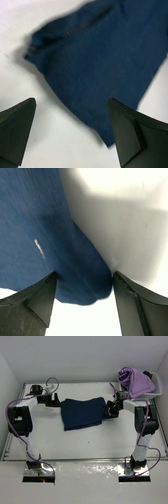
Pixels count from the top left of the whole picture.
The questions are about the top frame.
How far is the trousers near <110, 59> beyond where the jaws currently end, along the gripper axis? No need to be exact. About 12 centimeters along the axis.
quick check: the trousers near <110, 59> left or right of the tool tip Pretty sure it's right.
